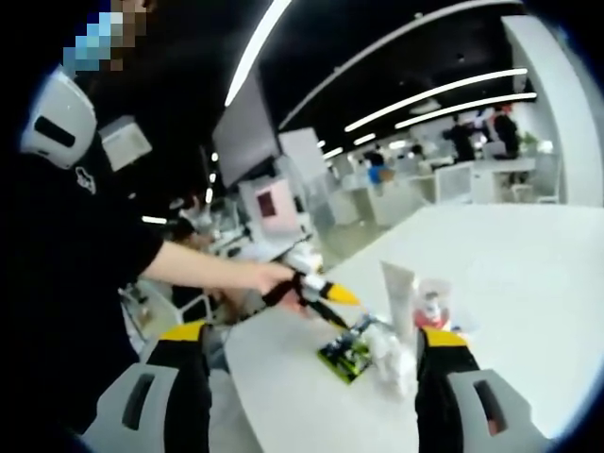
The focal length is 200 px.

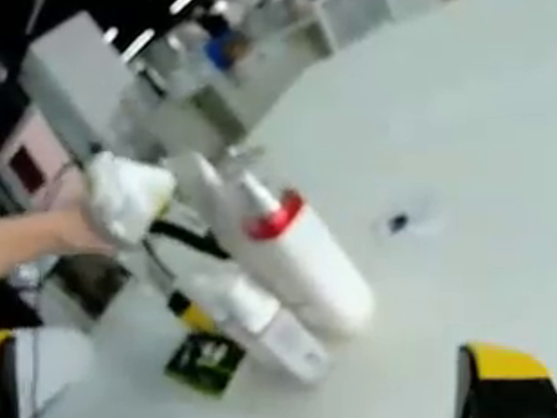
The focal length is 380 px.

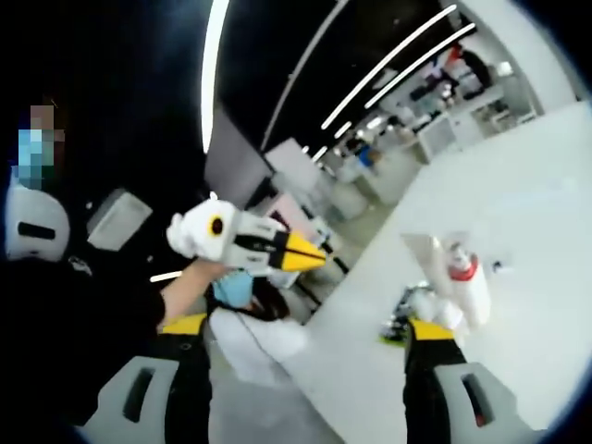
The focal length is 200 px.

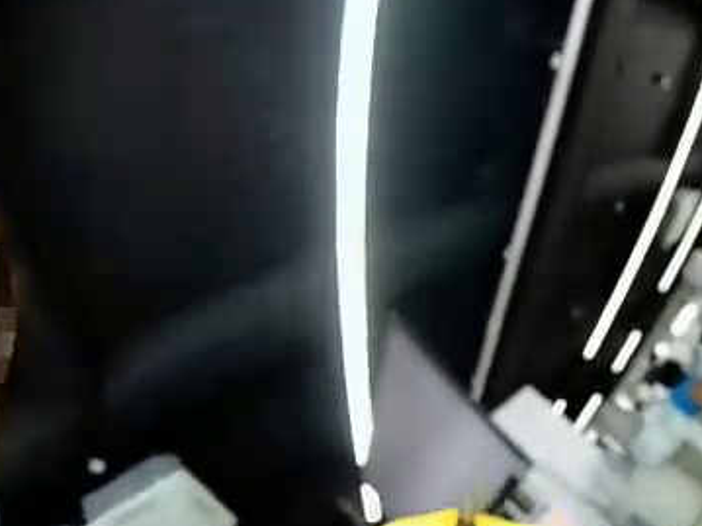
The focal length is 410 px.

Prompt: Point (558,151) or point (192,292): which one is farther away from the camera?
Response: Point (558,151)

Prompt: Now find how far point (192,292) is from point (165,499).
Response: Approx. 1.247 metres

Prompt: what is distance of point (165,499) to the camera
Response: Approx. 2.058 metres

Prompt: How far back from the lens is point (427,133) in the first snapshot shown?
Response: Approx. 3.936 metres

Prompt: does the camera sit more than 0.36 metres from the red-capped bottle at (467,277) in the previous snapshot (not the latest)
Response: Nope

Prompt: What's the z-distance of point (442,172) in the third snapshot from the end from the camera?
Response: Approx. 0.378 metres

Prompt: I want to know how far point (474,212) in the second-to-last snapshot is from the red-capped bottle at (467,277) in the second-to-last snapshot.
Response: Approx. 0.358 metres

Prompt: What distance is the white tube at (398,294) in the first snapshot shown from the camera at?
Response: Approx. 0.230 metres

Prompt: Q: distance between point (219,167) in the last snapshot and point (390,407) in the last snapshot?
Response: Approx. 1.591 metres

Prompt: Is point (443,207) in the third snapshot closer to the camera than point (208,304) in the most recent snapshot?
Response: Yep

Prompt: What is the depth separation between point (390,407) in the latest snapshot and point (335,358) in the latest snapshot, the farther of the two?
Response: Approx. 2.046 metres

